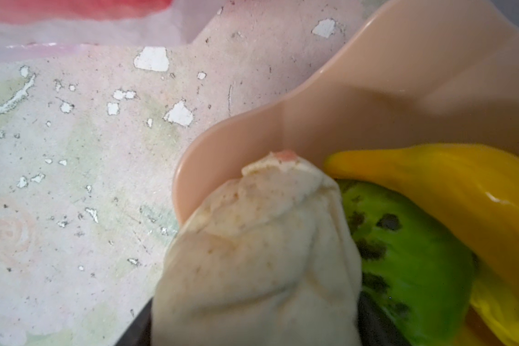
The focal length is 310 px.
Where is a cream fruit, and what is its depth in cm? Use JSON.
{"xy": [260, 263], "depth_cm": 7.5}
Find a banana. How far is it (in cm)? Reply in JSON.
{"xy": [499, 216], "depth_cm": 8.8}
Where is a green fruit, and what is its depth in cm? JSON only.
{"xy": [412, 263], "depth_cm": 9.9}
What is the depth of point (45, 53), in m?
0.191
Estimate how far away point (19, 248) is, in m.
0.199
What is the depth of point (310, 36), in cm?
17.4
